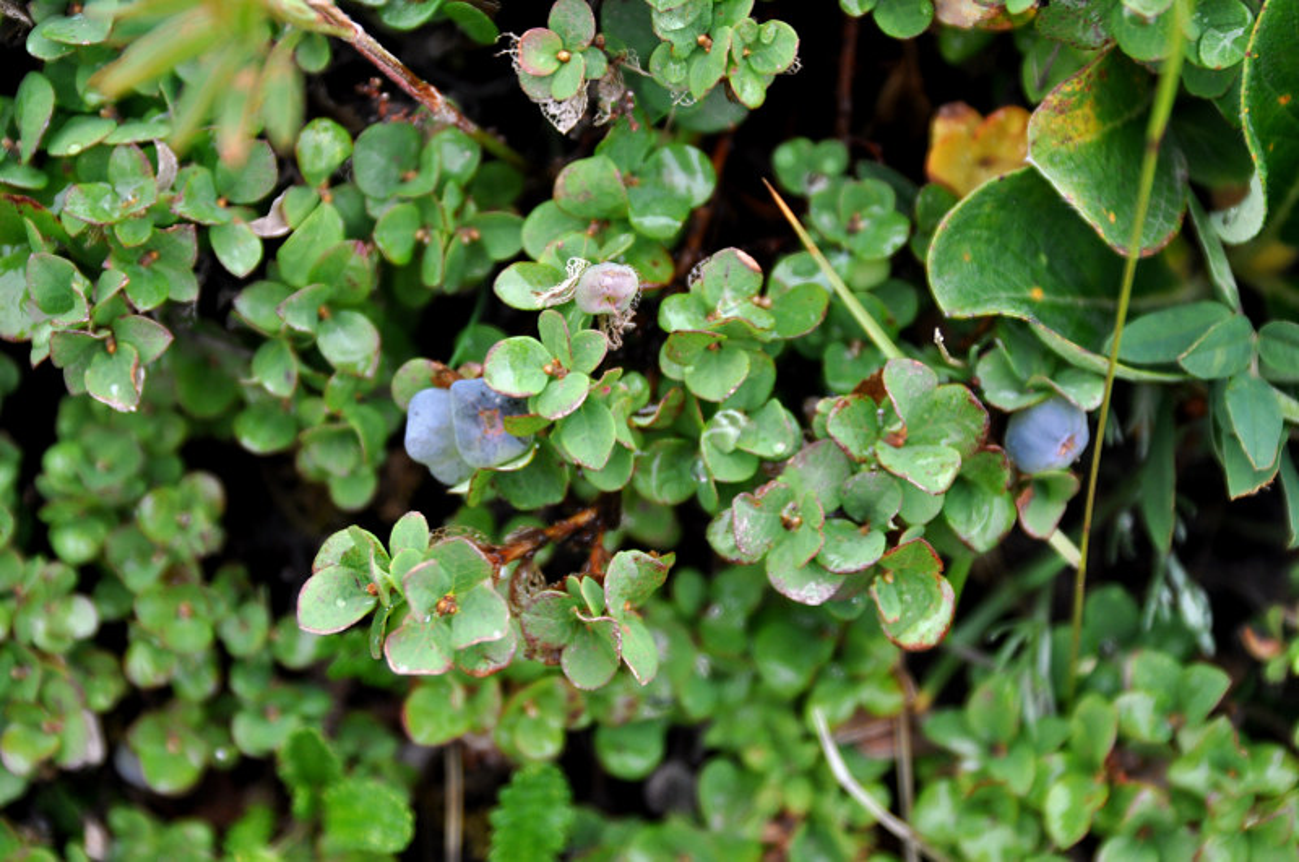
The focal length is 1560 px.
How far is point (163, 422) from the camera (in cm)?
14.8
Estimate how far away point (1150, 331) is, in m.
0.13
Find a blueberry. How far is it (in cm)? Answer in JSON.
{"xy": [434, 437], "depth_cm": 12.4}
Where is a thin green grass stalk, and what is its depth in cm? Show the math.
Pixel: (840, 284)
Edges: (762, 181), (893, 357)
Size in the image = √((893 − 762)² + (357 − 181)²) = 219 px
True size ≈ 1.9 cm
Distance from the camera = focal length × true size ÷ size in the image = 1560 × 1.9 ÷ 219 = 13.5 cm
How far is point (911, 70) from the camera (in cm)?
14.8
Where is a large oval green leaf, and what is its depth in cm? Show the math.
Pixel: (1033, 267)
Edges: (945, 218), (1166, 377)
Size in the image = √((1166 − 945)² + (377 − 218)²) = 272 px
True size ≈ 2.4 cm
Distance from the camera = focal length × true size ÷ size in the image = 1560 × 2.4 ÷ 272 = 13.8 cm
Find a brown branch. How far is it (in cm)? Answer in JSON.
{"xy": [539, 538], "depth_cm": 12.8}
